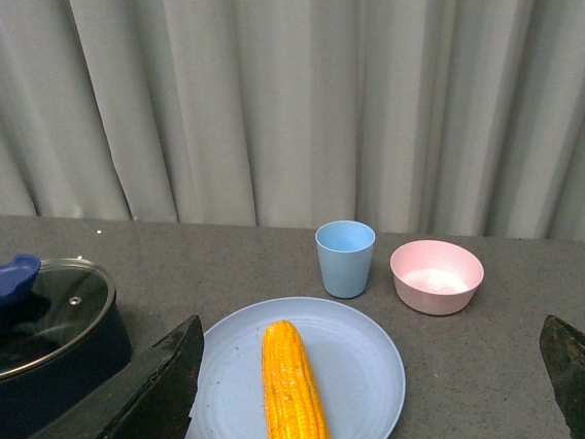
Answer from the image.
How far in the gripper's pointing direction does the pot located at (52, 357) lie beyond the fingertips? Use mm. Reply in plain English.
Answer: 176 millimeters or so.
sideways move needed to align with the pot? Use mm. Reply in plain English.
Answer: About 252 millimeters left, I think.
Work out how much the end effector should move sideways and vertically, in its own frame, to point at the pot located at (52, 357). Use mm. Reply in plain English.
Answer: The gripper should go 252 millimeters left and 201 millimeters down.
